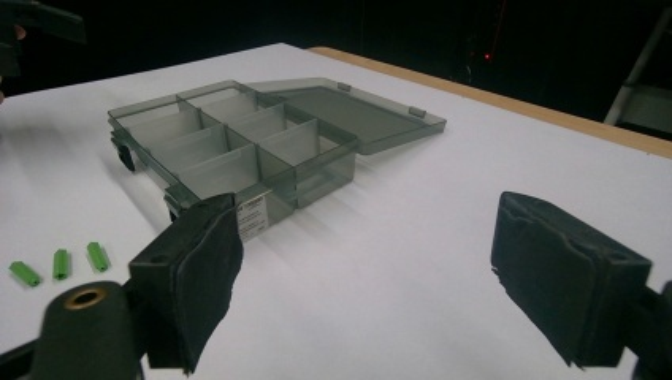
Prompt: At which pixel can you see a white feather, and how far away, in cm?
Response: I can't find the white feather in this picture.

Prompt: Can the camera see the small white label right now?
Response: Yes

